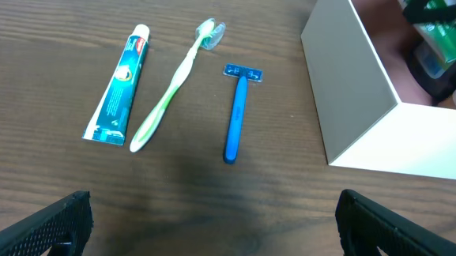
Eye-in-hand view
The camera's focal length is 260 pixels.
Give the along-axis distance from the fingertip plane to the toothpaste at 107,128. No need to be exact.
12 cm
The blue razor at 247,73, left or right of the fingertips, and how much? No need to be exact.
Right: 4 cm
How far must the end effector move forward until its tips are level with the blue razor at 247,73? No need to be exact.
20 cm
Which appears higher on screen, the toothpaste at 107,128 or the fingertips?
The toothpaste at 107,128
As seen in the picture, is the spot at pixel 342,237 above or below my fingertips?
Below
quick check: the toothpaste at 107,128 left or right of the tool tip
Left
